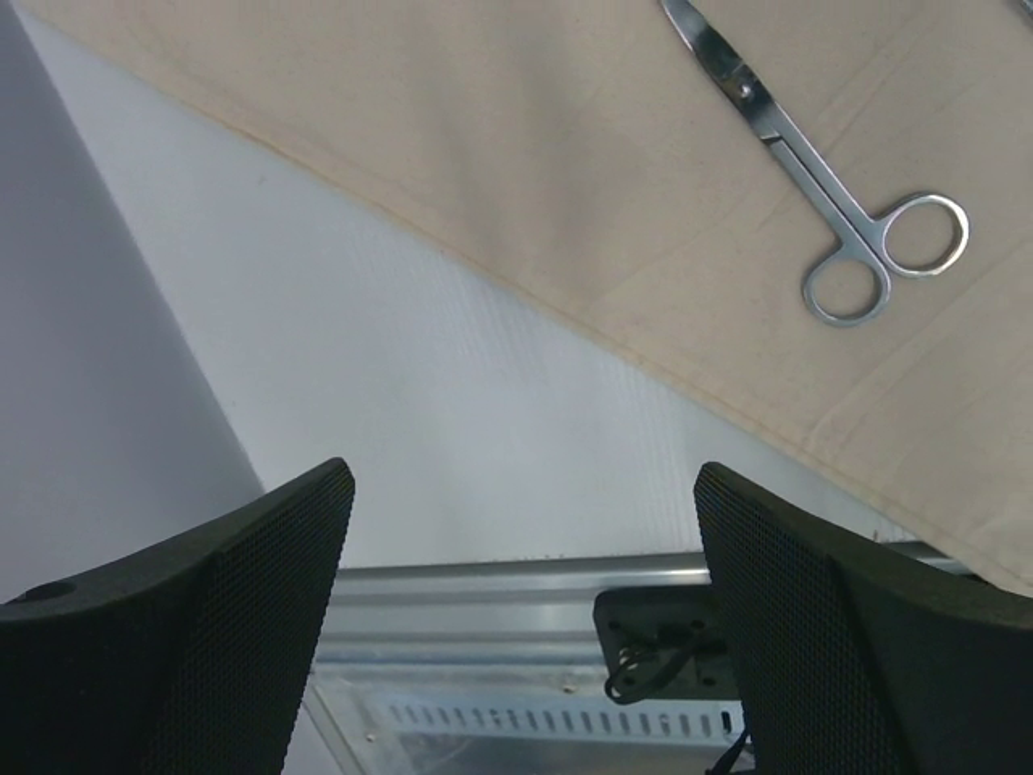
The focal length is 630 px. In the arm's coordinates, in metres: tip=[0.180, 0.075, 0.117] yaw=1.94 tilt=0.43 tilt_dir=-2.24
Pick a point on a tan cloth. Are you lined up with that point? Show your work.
Tan cloth: at (554, 138)
Going straight down, the gripper lands at: (588, 318)
Error right in the picture ≈ -0.015 m
Error up in the picture ≈ 0.064 m
Picture right, in the arm's axes = (cos(yaw), sin(yaw)) = (cos(1.94), sin(1.94)) = (-0.361, 0.933)
Picture up, in the arm's axes = (-sin(yaw), cos(yaw)) = (-0.933, -0.361)
Move = error right * picture right + error up * picture up = -0.015 * (-0.361, 0.933) + 0.064 * (-0.933, -0.361) = (-0.054, -0.037) m
New position = tip + move = (0.180, 0.075) + (-0.054, -0.037) = (0.126, 0.038) m
Distance to move = sqrt((-0.054)^2 + (-0.037)^2) = 0.065 m
Lined up (within 0.02 m)? 0.065 >= 0.02, so no
